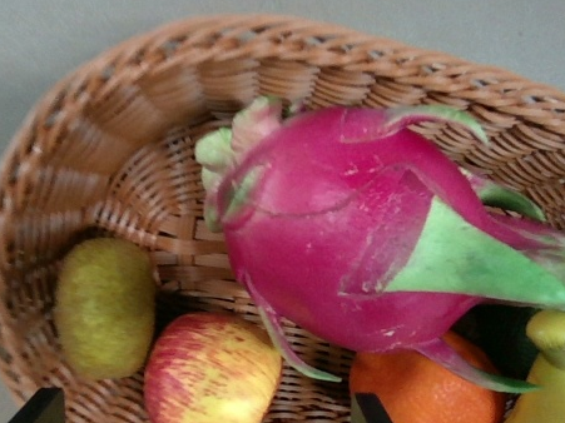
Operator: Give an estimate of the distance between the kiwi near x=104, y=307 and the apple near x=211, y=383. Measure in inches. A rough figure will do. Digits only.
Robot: 2
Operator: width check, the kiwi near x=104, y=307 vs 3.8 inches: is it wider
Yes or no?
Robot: no
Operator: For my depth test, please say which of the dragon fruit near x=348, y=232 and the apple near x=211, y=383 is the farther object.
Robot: apple
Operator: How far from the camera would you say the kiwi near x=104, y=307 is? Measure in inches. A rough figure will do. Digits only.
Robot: 8
